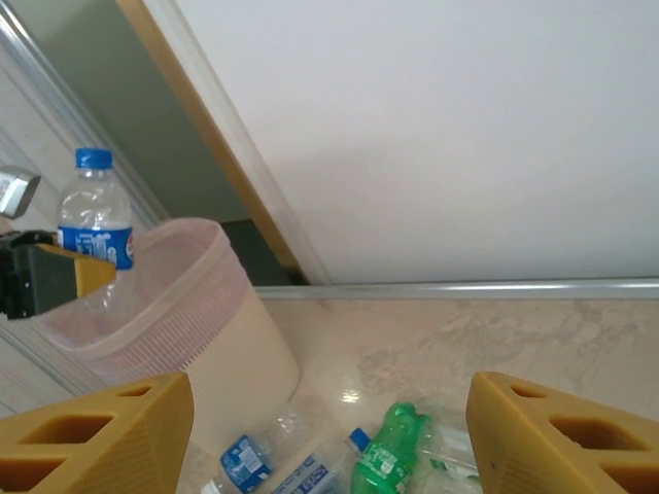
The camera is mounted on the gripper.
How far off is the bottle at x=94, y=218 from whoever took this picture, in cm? 37.6
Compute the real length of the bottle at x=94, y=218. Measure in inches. 4.0
